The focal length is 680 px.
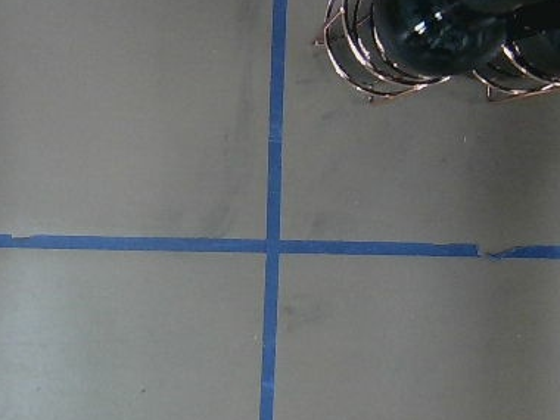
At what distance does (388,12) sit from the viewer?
0.34 m

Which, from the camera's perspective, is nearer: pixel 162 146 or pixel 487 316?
pixel 162 146

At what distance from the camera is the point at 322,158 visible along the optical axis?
499 millimetres

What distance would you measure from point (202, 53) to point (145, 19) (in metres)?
0.05

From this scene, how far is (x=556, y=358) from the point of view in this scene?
52.6 cm

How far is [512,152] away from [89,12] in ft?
1.06

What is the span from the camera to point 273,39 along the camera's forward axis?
1.609 feet

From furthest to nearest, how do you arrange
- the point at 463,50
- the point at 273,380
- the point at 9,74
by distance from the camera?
the point at 273,380 → the point at 9,74 → the point at 463,50

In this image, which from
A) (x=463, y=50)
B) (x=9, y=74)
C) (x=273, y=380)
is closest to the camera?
(x=463, y=50)

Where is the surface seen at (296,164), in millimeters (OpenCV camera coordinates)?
(12, -33, 498)

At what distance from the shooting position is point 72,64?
0.48m

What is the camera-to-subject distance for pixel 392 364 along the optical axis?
1.687 feet

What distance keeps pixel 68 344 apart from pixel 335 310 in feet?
0.65

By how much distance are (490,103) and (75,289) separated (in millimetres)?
331

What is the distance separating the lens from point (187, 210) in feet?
1.61

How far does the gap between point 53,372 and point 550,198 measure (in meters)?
0.39

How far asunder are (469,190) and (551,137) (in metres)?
0.07

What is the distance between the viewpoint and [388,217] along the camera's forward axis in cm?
50.7

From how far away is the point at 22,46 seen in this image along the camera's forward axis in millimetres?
473

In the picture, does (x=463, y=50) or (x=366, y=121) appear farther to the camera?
(x=366, y=121)

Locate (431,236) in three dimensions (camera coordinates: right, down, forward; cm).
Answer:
(11.1, 2.0, 51.1)

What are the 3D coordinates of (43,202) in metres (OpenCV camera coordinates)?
(-0.170, -0.005, 0.481)

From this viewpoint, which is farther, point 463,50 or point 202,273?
point 202,273
